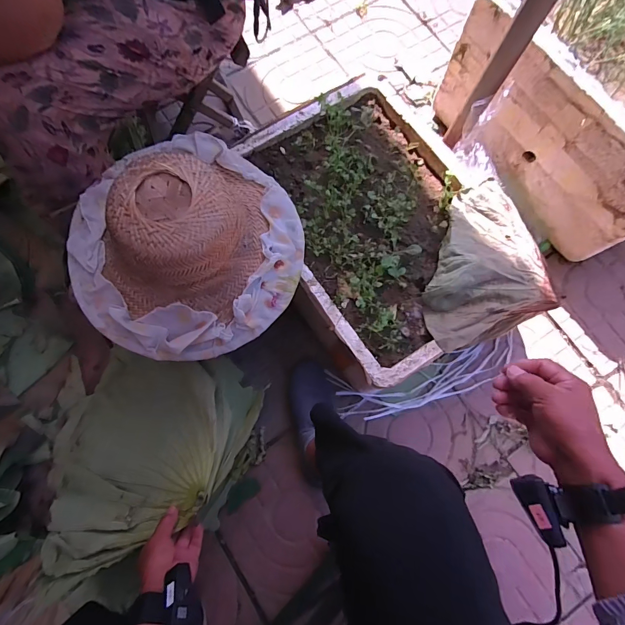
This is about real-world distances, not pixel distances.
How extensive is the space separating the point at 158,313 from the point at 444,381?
646 mm

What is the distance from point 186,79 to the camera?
62.3cm

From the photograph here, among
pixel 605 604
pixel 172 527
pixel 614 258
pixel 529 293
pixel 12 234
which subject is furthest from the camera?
pixel 614 258

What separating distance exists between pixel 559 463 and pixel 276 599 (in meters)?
0.607

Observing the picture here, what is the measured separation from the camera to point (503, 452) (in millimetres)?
814

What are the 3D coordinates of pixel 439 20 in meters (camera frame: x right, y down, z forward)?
(0.379, -0.881, 1.168)

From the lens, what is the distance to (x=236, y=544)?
706 mm

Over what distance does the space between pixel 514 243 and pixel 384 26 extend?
0.880 m

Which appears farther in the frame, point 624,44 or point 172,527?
point 624,44

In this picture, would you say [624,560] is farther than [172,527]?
No

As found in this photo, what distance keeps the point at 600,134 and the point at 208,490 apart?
983mm

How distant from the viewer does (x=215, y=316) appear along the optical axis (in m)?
0.508

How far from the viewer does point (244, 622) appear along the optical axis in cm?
66.0

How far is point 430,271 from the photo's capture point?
70.4 cm

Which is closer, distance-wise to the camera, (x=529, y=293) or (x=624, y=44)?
(x=529, y=293)

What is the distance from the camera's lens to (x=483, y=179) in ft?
2.351

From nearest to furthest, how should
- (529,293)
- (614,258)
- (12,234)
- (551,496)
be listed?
(551,496)
(529,293)
(12,234)
(614,258)

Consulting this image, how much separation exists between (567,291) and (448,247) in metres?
0.489

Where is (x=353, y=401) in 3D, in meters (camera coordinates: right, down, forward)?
(0.089, 0.207, 0.794)

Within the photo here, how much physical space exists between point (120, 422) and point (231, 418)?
0.977ft

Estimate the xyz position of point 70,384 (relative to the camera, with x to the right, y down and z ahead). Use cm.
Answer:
(-57.7, 17.3, 79.0)

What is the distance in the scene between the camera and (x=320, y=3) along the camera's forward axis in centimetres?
114.9

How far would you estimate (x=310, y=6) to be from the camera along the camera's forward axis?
1.147 meters
